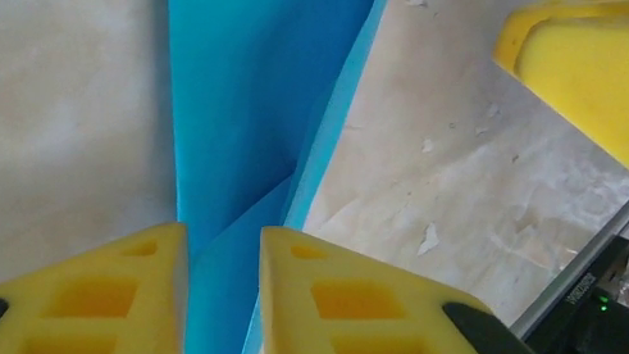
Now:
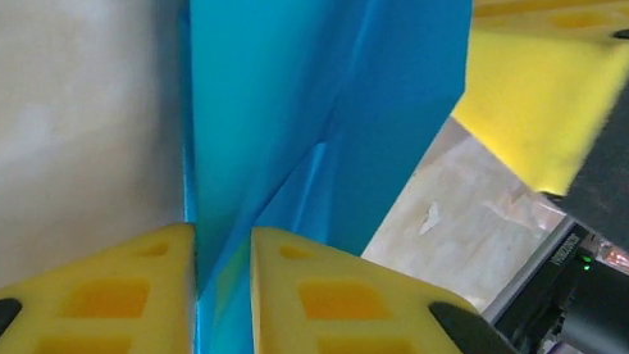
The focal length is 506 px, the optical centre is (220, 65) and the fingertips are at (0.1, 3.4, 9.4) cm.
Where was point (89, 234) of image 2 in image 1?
[104, 218]
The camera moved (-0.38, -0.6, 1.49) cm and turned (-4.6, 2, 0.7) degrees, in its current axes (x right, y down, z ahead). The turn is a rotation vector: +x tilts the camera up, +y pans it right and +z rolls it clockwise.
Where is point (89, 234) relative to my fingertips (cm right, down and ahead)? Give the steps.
In image 1: (104, 218)
Lens distortion: small
With the camera's turn undone = (104, 218) rotated by (4.6, -2, -0.7) degrees = (89, 177)
Parallax in y = 177 - 234 = -57 px
Pixels from centre = 177 - 65 = 112 px
Depth = (focal length * move down - pixels from centre * move ahead) / parallax = (506 * (-0.6) - 112 * 1.49) / (-57) = (-303.6 - 166.88) / (-57) = -470.48 / (-57) = 8.3 cm
Right of the camera = (x - centre x) * depth / focal length = (89 - 220) * 8.3 / 506 = -2.1 cm
Down from the camera = (y - centre y) * depth / focal length = (234 - 65) * 8.3 / 506 = 2.8 cm
From the fingertips = (right, down, depth) - fingertips = (-2.1, 2.8, 8.3) - (0.1, 3.4, 9.4) = (-2.2, -0.6, -1.1) cm
Would closing now pinch that exact spot? maybe
